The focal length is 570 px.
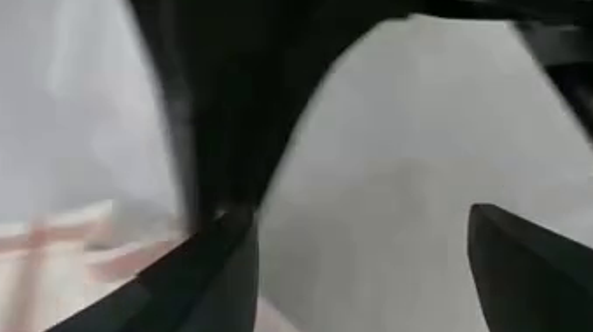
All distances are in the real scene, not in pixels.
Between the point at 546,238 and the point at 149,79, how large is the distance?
0.201m

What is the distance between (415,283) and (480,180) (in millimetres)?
54

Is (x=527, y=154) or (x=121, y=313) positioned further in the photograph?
(x=527, y=154)

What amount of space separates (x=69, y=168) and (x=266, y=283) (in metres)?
0.092

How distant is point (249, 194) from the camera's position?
0.148m

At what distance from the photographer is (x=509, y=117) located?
0.785 ft

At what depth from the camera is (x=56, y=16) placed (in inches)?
11.01

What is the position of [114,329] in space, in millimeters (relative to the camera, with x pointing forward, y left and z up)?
(63, 20, -18)

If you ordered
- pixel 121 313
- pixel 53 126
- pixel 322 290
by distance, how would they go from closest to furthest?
pixel 121 313
pixel 322 290
pixel 53 126

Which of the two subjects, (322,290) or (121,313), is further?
(322,290)

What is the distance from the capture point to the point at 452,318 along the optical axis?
0.183 m

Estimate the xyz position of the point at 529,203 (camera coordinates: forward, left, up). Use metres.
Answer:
(0.211, -0.088, -0.014)

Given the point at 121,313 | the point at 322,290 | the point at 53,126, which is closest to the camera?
the point at 121,313

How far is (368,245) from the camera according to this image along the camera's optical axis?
0.656 feet

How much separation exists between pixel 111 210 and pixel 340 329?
0.303 ft

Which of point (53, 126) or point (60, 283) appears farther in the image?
point (53, 126)

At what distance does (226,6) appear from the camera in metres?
0.122

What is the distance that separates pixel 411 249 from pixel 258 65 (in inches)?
3.85

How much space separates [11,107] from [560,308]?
0.231 meters

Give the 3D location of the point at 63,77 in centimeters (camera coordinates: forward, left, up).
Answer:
(25.3, 10.3, 3.9)

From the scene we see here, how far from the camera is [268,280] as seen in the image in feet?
0.629

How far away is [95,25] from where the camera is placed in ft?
0.903

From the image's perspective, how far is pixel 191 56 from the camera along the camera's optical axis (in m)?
0.125
